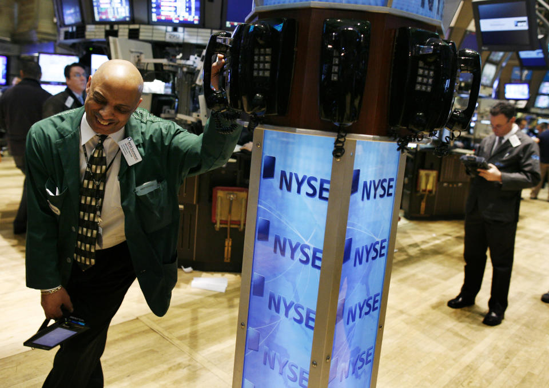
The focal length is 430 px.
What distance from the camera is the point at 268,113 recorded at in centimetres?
141

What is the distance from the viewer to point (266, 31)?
1.32 meters

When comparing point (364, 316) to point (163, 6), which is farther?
point (163, 6)

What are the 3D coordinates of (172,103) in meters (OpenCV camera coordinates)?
(-1.18, -1.04, 5.00)

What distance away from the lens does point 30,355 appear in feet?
8.78

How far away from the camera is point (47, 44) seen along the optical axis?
10.8 metres

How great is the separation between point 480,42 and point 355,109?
5775 mm

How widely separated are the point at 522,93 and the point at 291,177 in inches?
480

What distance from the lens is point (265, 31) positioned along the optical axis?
4.33ft

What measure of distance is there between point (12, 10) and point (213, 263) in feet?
34.7

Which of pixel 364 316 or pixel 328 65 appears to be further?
pixel 364 316

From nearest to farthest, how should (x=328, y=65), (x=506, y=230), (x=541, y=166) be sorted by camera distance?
(x=328, y=65), (x=506, y=230), (x=541, y=166)

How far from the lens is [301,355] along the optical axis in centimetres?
154

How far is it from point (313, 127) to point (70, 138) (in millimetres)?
928

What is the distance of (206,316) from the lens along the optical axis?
3.43 metres

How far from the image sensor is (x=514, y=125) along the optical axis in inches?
144

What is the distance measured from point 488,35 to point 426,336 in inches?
176

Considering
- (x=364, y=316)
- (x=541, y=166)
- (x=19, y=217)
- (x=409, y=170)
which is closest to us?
(x=364, y=316)

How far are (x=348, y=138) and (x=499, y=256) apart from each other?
2.92 m

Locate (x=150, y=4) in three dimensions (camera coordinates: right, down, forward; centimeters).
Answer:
(-154, -236, 538)

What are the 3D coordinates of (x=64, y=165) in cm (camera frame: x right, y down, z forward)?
(-79, -11, 163)

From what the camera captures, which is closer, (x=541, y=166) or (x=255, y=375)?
(x=255, y=375)

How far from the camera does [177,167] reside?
5.90 feet
